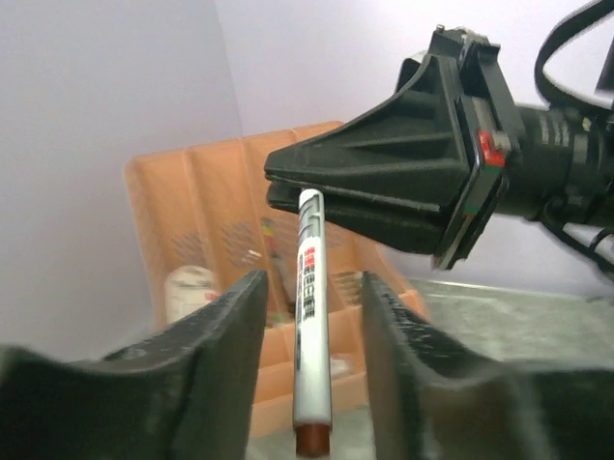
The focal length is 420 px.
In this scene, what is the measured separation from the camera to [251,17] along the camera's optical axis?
735 millimetres

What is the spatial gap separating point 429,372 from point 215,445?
1.80 inches

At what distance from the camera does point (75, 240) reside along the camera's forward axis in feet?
2.02

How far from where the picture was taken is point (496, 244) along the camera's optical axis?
0.66 m

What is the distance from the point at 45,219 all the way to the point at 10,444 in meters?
0.63

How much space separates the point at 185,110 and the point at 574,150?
67.2 centimetres

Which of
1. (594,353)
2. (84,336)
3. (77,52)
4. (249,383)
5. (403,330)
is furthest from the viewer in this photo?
(84,336)

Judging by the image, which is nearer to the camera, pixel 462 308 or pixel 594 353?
pixel 594 353

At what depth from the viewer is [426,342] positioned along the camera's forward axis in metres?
0.08

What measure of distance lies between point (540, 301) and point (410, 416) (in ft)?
2.08

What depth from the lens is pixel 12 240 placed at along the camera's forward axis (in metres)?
0.55

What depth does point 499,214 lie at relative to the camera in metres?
0.20

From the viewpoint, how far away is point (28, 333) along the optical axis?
57.5 centimetres

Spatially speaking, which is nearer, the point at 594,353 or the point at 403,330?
the point at 403,330

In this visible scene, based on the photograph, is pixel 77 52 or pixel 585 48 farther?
pixel 77 52

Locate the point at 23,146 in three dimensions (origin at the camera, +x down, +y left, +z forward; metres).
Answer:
(-0.106, 0.358, 0.547)

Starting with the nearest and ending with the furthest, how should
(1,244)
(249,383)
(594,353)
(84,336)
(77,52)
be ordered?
(249,383) → (594,353) → (1,244) → (77,52) → (84,336)

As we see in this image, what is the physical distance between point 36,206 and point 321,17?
50.0cm

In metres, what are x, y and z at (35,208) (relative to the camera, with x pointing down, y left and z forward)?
(-0.028, 0.356, 0.566)

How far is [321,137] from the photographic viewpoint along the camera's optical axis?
182 mm

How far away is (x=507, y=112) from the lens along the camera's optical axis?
17.4 cm

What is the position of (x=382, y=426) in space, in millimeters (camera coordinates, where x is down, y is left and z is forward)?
(39, -15, 82)

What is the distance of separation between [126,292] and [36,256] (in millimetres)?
152
